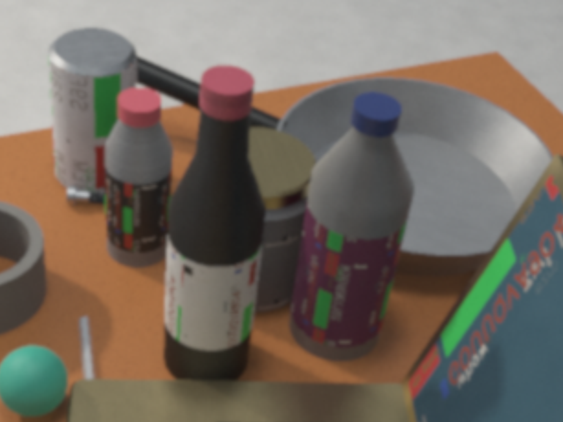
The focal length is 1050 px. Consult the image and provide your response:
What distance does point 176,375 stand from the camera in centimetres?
71.5

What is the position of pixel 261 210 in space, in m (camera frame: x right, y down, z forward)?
(-0.012, 0.000, 0.641)

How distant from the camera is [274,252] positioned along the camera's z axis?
732 millimetres

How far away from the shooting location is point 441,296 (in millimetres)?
809

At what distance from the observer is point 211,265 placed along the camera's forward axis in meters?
0.640

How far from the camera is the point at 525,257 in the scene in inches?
23.74

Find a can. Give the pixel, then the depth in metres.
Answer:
[87,101], 0.796 metres

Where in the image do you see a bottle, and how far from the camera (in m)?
(215,239), 0.626 m

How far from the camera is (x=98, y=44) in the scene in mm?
807

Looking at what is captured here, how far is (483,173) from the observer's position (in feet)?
3.055

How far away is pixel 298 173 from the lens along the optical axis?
72.2cm
